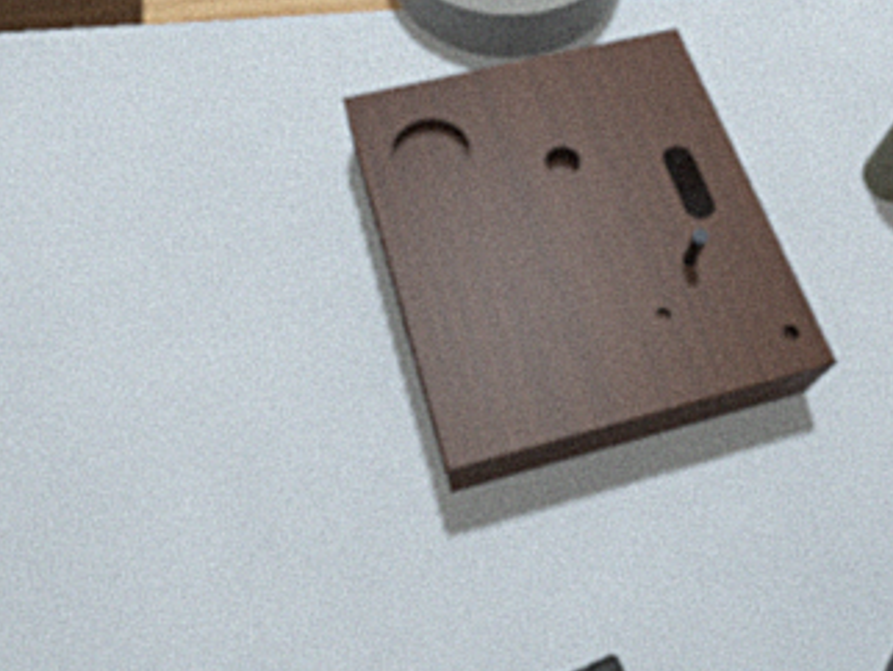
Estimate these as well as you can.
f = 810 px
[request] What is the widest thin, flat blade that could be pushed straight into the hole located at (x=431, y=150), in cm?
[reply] 3 cm
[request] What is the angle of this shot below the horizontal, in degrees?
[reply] 65°
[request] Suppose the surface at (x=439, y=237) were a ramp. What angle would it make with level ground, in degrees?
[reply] 0°
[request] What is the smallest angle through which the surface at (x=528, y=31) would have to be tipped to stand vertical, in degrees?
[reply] 0°
